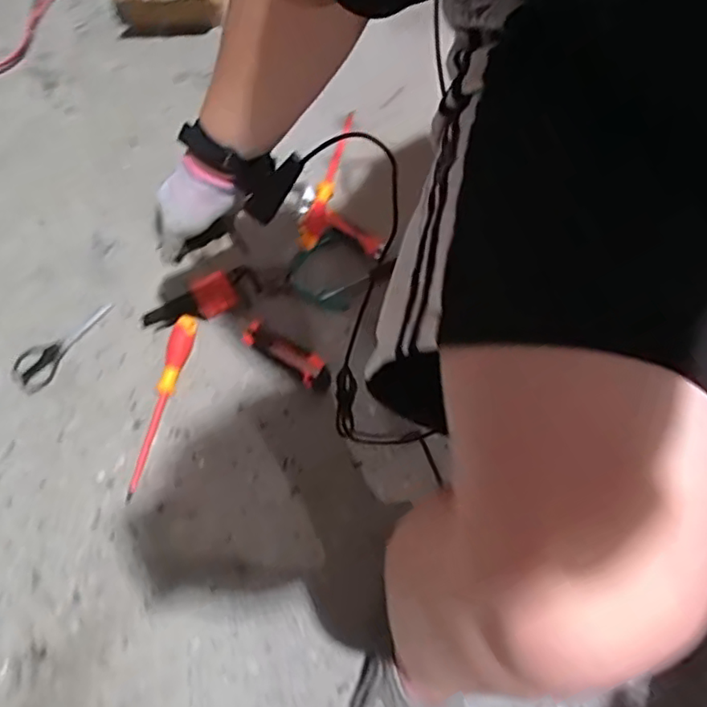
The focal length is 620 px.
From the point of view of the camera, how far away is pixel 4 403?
845mm

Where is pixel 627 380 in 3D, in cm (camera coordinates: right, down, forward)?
(12.8, 1.2, 29.5)

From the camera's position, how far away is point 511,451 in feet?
0.97

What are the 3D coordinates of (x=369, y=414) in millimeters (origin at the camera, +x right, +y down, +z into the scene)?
(22, 83, 848)

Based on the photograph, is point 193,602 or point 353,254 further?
point 353,254

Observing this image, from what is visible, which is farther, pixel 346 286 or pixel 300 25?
pixel 346 286

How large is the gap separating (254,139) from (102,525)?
0.55 metres

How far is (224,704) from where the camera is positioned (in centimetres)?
74.8

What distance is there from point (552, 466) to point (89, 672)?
0.70m

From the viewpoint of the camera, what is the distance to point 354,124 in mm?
962

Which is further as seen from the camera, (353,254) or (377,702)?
(353,254)

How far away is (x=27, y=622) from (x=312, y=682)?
360 millimetres

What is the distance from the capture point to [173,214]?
603 mm

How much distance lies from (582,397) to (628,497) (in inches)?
1.85

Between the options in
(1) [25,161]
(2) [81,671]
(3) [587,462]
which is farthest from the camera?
(1) [25,161]

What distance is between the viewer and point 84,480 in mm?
814

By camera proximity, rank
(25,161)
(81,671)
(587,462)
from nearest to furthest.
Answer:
(587,462)
(81,671)
(25,161)

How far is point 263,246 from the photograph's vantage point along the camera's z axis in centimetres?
92.5

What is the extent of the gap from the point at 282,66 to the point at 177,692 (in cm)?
70.5

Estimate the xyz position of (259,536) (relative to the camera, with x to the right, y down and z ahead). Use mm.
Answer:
(-120, 233, 798)

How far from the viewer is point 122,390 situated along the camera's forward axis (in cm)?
85.2

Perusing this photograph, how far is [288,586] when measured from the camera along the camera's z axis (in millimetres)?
778

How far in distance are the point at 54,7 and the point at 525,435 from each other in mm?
1116
